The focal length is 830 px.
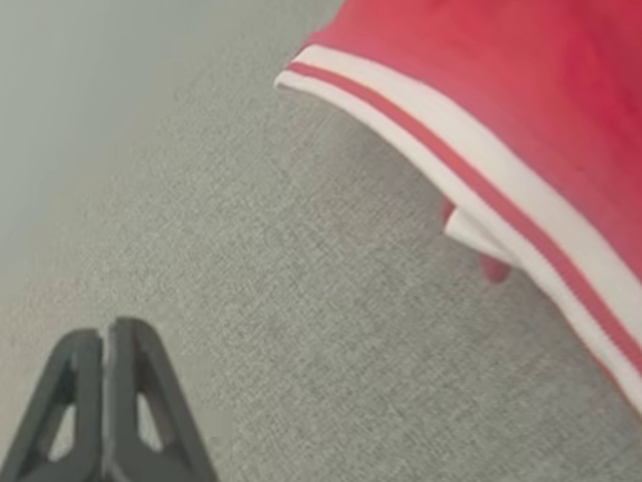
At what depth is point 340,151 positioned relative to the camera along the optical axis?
10.90 inches

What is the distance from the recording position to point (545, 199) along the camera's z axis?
17.7cm

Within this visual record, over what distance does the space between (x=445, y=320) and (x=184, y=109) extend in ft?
0.647

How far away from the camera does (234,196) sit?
30.6 centimetres

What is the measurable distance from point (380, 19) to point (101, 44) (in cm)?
51.2

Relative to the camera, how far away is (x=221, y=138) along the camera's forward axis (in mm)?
333

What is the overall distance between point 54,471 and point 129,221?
0.285 meters

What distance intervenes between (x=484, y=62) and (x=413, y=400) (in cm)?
8.2

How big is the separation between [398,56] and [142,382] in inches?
5.74

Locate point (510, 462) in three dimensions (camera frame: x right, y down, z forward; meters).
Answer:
(0.039, 0.047, 0.195)

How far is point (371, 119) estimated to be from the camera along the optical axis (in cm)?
21.7

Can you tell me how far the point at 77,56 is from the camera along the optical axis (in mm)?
688

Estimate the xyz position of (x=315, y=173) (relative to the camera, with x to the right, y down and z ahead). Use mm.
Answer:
(-2, -22, 280)

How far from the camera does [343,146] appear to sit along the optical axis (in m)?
0.277

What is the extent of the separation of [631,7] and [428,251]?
0.085 m

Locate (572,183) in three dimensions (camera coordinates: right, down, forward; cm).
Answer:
(4.6, -1.1, 17.5)

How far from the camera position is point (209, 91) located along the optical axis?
36.8 cm

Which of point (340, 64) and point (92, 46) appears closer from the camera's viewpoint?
point (340, 64)

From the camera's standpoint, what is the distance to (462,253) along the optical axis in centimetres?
22.7
